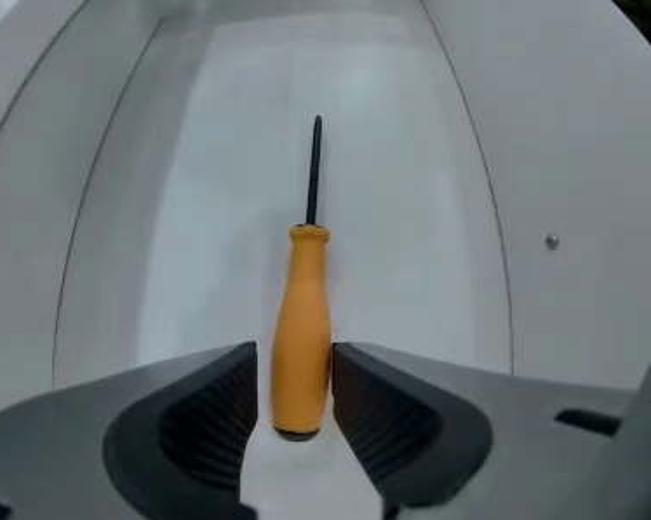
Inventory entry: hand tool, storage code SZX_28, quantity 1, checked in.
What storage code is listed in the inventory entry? The storage code listed is SZX_28.
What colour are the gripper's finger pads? Black
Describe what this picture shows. A screwdriver with an orange handle and a black shaft lies on a smooth white surface, with its handle end between the two fingers of a gripper.
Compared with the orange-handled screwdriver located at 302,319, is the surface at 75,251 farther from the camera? yes
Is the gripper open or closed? The gripper is open, with a gap between its two fingers.
